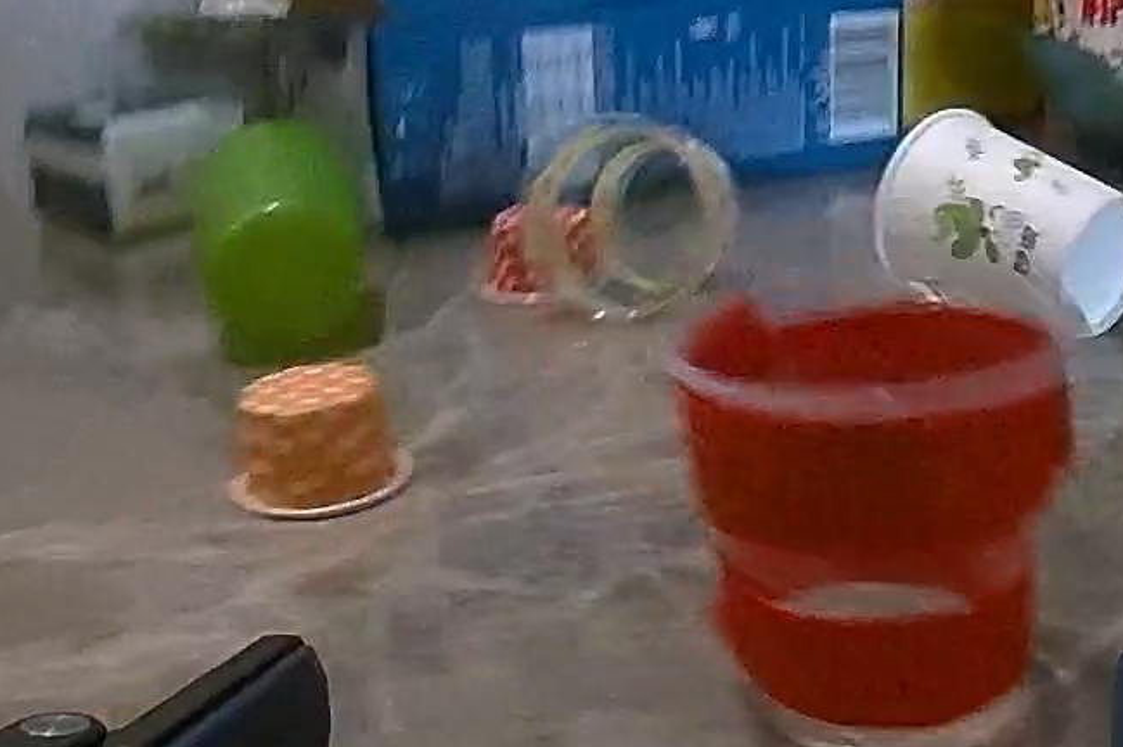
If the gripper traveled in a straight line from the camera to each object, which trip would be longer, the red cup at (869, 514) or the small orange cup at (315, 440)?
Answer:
the small orange cup
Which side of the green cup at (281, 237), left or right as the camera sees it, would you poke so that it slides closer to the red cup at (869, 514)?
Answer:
left
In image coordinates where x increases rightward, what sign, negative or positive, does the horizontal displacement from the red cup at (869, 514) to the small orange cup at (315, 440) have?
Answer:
negative
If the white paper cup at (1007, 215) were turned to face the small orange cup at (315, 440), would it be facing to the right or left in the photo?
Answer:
left
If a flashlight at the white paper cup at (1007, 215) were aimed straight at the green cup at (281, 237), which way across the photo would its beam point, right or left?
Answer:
left
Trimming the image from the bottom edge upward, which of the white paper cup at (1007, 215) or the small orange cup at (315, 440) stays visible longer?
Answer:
the white paper cup
